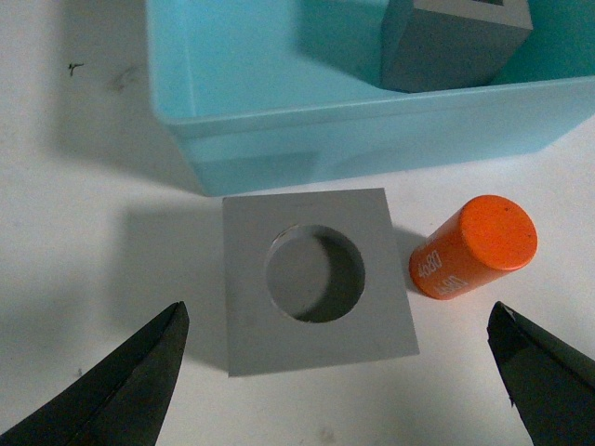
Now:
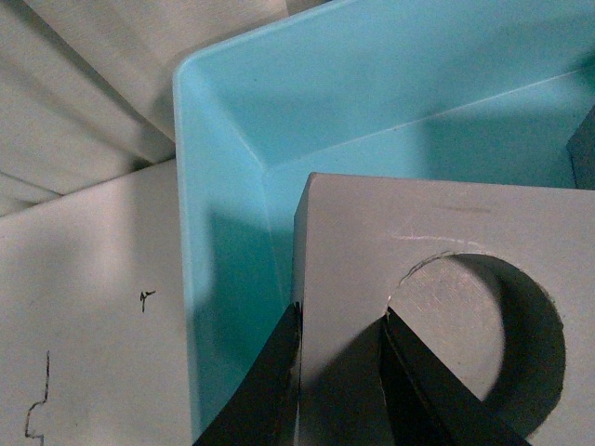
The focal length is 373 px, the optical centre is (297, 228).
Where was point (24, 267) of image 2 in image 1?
out of view
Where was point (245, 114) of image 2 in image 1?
out of view
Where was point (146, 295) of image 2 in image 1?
[74, 65]
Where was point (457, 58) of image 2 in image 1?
out of view
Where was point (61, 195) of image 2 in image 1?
out of view
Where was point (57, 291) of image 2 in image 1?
out of view
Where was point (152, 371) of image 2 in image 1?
[77, 113]
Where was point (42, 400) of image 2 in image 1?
out of view
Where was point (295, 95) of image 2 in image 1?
out of view
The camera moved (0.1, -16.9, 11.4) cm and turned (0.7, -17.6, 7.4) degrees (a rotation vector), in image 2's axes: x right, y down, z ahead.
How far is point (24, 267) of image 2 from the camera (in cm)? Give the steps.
Same point in image 1: out of view, so can't triangulate
Estimated depth ≈ 30.4 cm
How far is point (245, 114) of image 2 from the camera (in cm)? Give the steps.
Same point in image 1: out of view, so can't triangulate
Estimated depth ≈ 22.5 cm
